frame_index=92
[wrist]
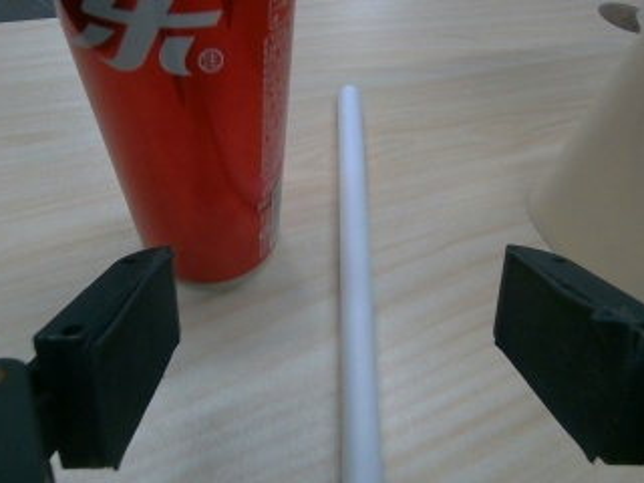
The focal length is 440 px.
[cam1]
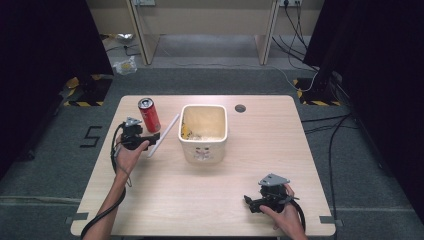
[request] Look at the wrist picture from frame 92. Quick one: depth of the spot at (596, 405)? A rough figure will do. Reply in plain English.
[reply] About 0.07m from the camera.
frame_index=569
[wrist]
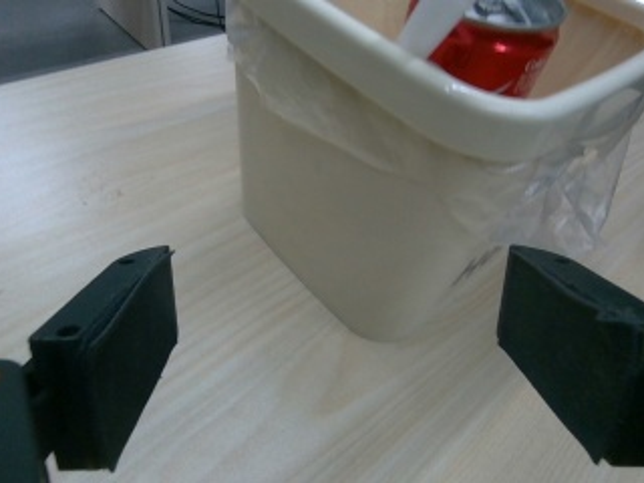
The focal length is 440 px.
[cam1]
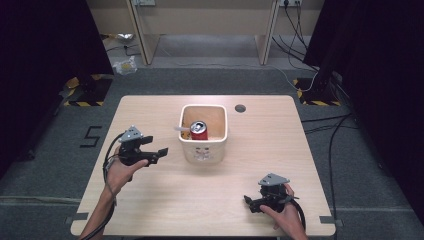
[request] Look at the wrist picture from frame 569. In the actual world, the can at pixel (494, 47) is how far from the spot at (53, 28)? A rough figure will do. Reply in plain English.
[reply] Around 1.97m.
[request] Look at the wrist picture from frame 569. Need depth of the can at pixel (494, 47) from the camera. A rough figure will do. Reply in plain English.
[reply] I'd estimate 0.15m.
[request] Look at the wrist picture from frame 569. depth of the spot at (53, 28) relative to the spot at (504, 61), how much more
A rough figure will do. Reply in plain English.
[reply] Roughly 1.46m farther from the camera.
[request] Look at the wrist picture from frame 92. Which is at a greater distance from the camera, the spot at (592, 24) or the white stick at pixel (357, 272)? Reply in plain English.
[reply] I think the spot at (592, 24).
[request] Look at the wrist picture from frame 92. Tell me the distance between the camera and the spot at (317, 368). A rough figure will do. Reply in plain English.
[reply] About 0.16m.
